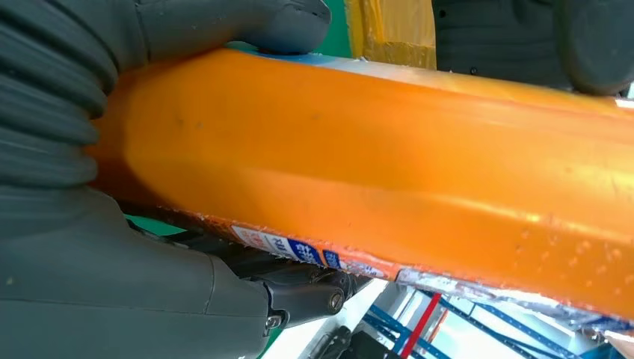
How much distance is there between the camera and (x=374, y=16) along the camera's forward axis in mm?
413

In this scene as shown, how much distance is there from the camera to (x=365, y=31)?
0.43 meters

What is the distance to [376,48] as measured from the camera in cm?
44.4

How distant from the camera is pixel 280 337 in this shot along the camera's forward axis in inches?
26.60
